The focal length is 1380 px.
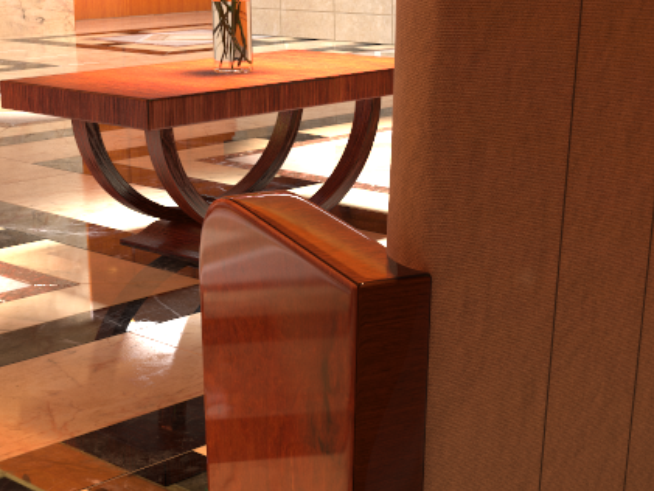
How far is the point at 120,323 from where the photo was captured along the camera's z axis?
3.51 m

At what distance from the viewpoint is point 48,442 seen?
274cm

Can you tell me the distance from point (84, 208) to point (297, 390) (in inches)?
125

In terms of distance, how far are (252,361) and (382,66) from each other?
7.96 feet

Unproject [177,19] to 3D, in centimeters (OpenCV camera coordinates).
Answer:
(-151, -230, 1399)

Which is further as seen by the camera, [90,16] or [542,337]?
[90,16]

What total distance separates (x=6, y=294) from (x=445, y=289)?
2353 millimetres

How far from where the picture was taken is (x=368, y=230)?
175 inches

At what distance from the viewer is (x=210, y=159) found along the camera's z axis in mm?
5827

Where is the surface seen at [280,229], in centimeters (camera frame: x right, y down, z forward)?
(-6, -2, 185)

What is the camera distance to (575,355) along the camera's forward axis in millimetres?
1818

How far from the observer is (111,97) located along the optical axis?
372 centimetres

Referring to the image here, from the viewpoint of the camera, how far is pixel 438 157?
1.63 meters

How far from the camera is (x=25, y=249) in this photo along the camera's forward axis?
4325mm

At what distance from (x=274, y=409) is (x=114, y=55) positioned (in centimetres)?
877

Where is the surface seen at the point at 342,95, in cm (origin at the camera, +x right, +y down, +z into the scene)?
(5, -45, 408)

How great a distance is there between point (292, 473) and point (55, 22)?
1121 cm

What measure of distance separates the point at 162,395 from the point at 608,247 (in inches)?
56.3

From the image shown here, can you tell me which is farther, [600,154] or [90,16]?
[90,16]

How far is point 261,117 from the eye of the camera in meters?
7.01
